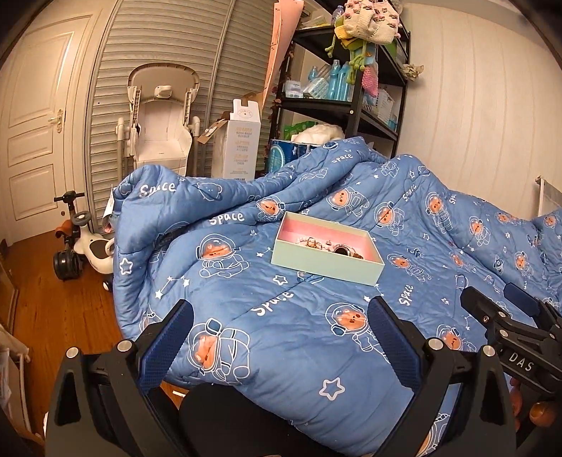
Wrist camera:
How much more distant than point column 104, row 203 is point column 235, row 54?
9 inches
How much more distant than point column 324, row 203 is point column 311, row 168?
4 inches
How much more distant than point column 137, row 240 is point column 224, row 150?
16 inches
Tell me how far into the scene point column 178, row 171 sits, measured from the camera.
47 inches
